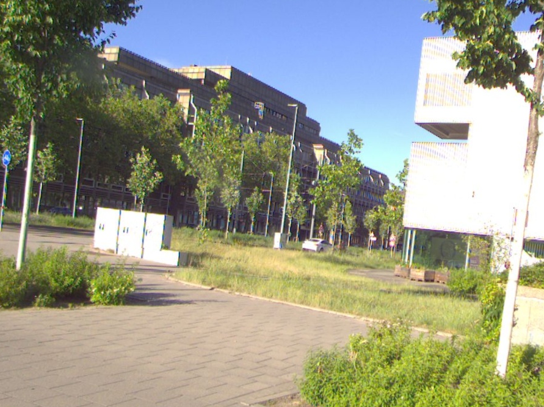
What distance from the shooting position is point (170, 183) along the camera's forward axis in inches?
3184

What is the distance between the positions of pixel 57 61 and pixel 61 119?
213 feet

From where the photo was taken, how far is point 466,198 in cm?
3311

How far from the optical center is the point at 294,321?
9064 mm

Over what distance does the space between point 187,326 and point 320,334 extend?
5.78ft

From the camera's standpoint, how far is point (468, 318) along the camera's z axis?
33.6ft

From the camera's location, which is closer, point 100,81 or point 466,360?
point 466,360

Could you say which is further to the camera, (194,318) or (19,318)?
(194,318)

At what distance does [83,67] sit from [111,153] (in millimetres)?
63840

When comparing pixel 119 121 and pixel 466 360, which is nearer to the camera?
pixel 466 360

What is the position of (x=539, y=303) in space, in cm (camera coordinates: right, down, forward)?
(388, 139, 828)

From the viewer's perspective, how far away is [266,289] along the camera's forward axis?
11835 mm

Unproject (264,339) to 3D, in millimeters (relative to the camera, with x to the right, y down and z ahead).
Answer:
(-79, 1627, 7405)

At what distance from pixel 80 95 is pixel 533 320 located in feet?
24.3

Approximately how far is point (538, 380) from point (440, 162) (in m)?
30.0

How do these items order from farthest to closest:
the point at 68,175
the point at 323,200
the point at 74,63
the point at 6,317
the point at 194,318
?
the point at 68,175
the point at 323,200
the point at 74,63
the point at 194,318
the point at 6,317

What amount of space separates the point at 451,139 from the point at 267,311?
31658 mm

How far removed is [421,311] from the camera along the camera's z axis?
39.1 ft

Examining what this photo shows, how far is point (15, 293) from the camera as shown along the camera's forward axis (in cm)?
800

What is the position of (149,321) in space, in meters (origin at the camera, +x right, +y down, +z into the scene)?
(-1.56, 1.48, 7.93)

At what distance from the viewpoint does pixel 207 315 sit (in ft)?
28.9

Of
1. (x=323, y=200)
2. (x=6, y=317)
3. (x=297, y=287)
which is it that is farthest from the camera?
(x=323, y=200)

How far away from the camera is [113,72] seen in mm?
9851
